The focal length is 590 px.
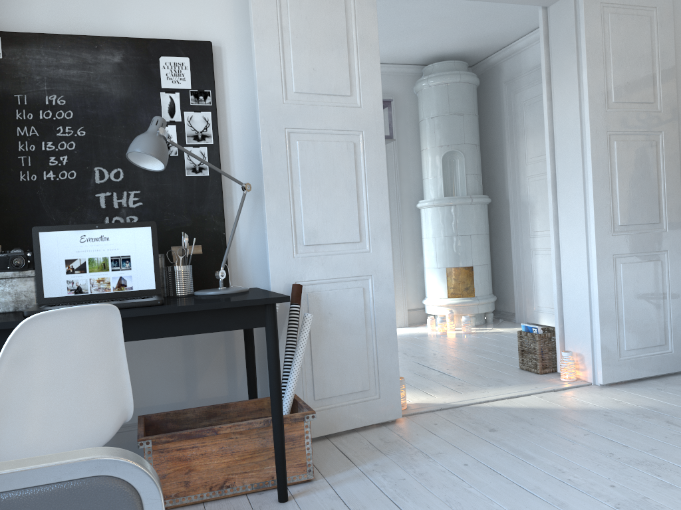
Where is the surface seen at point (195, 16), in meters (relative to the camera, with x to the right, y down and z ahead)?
(-0.68, -1.17, 2.75)

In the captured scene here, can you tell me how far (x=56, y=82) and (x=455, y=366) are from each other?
3.08m

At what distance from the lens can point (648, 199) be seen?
351 centimetres

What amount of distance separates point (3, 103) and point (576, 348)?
3.31 m

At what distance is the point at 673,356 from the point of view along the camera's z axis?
3.59 m

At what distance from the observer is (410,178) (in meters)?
6.44

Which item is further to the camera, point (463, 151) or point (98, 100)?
point (463, 151)

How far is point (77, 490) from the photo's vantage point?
1.32 feet

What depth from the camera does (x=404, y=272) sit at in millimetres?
6364

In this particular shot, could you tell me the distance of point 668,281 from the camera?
141 inches

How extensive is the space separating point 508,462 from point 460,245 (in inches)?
147

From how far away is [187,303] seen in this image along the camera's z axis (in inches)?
82.3

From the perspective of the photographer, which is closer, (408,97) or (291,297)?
(291,297)

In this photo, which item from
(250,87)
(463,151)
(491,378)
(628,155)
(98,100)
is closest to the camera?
(98,100)

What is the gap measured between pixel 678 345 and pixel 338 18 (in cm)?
278

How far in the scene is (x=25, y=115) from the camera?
2.48 meters

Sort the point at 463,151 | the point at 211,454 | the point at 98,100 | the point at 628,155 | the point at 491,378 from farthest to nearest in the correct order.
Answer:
the point at 463,151 → the point at 491,378 → the point at 628,155 → the point at 98,100 → the point at 211,454

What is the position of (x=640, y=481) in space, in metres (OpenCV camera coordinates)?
(1.09, 0.79, 2.14)

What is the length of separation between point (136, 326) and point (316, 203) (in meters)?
1.12

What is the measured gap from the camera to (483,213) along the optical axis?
6.05 m

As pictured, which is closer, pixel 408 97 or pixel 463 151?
pixel 463 151

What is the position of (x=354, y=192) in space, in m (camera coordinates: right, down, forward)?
(0.07, -0.36, 2.90)

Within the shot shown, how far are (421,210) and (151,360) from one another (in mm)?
4052
